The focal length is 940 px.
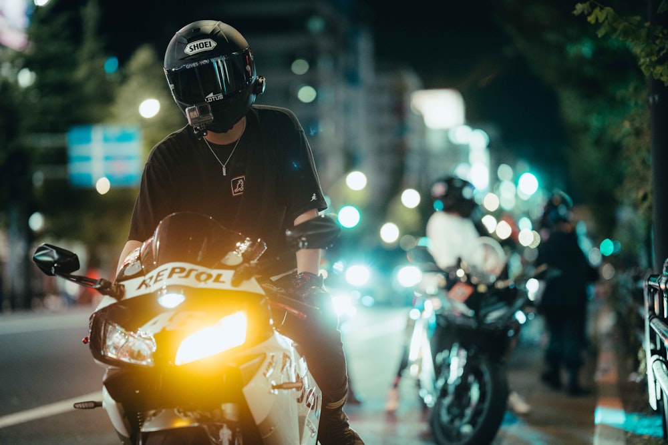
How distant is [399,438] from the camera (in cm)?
709

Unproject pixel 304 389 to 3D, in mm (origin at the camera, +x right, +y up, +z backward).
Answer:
(-110, -634, -3572)

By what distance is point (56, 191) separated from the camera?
34375mm

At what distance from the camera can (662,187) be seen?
697 cm

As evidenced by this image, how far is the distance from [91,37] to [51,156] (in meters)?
4.97

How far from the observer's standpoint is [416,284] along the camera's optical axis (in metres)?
8.33

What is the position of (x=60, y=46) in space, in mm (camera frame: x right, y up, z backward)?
(-9151, 5900, -31469)

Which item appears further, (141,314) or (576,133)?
(576,133)

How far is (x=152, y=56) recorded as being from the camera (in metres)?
39.6

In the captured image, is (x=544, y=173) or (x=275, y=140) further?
(x=544, y=173)

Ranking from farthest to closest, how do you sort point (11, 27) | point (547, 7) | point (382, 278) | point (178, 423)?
point (382, 278) > point (11, 27) > point (547, 7) > point (178, 423)

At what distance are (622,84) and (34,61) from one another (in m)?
20.8

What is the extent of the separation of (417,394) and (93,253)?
30.0 m

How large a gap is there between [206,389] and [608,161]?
2378cm

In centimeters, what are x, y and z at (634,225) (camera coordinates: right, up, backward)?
(543, -6, -1702)

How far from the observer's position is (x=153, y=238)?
3174 millimetres

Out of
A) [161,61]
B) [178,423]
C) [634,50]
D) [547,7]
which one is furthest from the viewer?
[161,61]

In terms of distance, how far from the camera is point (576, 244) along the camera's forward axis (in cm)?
1141

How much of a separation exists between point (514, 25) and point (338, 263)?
1430 cm

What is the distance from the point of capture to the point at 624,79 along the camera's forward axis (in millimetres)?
16766

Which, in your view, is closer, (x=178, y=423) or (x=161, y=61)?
(x=178, y=423)

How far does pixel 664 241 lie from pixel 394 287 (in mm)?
26676

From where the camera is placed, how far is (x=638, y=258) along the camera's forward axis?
652 inches
